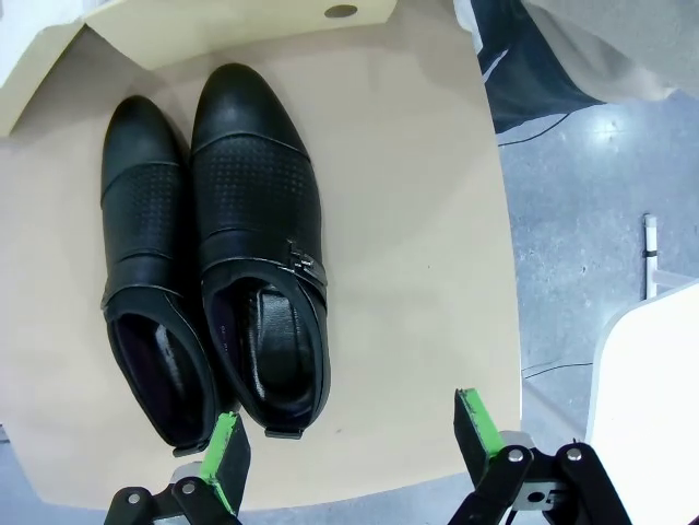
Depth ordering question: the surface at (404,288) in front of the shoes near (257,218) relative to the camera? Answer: no
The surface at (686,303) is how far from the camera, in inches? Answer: 14
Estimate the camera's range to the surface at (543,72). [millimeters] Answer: 445
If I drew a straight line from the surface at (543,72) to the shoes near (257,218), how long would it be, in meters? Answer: 0.44
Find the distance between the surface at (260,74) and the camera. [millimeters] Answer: 276
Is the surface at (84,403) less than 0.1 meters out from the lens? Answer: no
